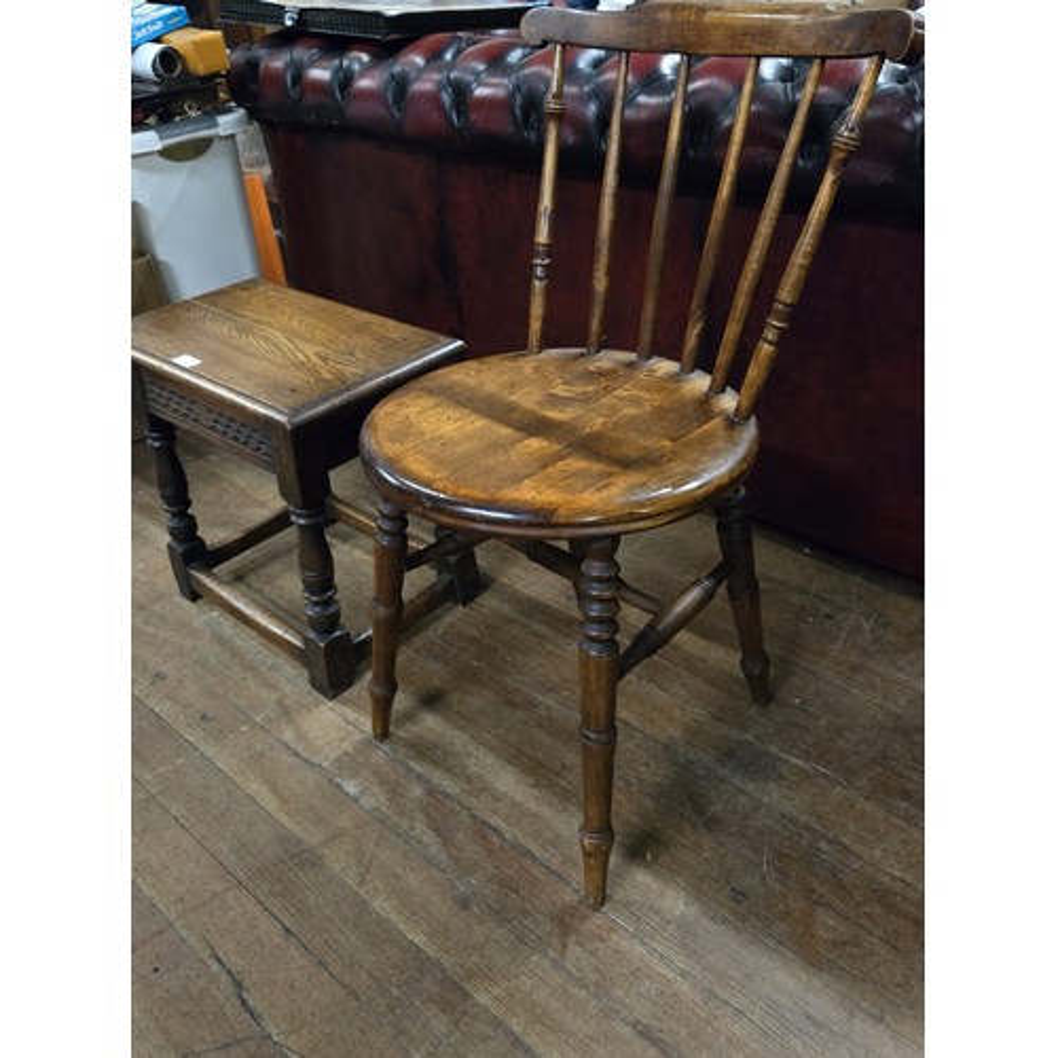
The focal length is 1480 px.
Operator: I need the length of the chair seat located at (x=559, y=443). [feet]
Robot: About 1.3 ft.
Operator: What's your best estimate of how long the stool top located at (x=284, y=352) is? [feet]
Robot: About 1.3 ft.
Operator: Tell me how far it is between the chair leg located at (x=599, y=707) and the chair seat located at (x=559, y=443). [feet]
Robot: About 0.9 ft.
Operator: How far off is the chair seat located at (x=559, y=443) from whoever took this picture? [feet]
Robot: About 4.9 ft.
